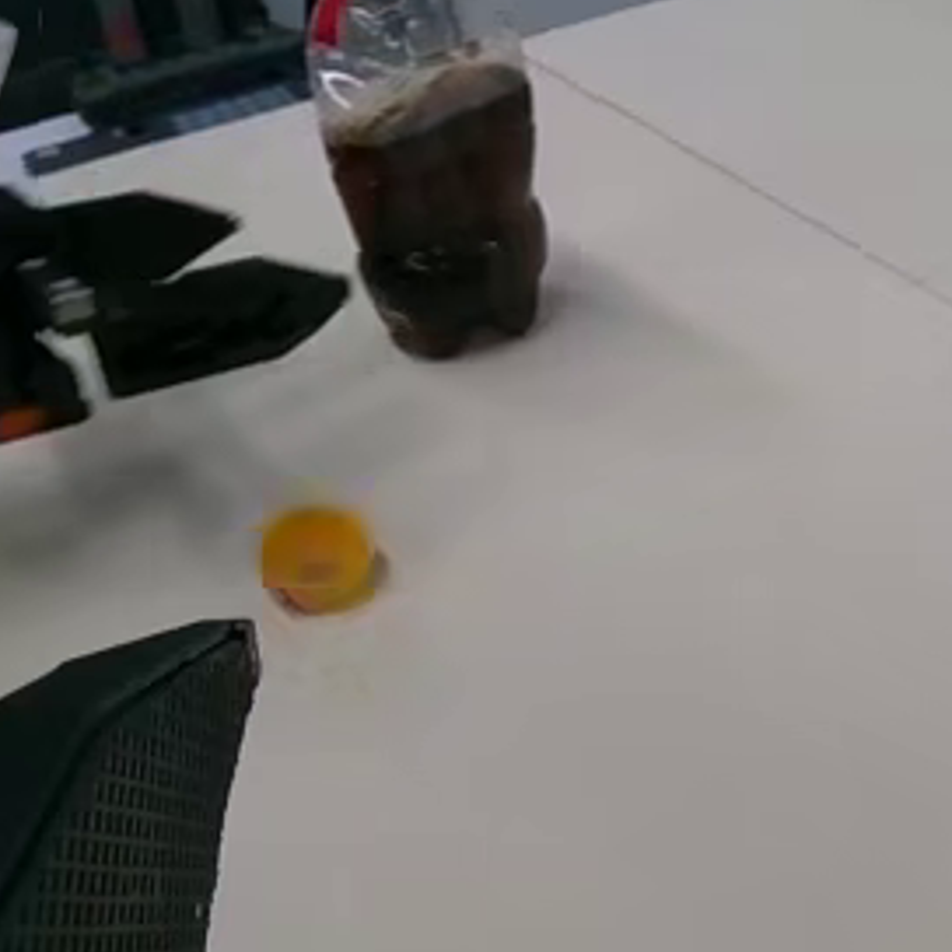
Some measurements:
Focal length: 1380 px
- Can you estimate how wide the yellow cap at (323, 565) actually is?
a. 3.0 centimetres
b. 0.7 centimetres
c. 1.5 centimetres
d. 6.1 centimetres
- a. 3.0 centimetres
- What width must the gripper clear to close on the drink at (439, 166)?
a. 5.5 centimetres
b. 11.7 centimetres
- a. 5.5 centimetres
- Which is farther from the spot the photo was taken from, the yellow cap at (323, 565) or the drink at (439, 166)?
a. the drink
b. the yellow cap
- a. the drink
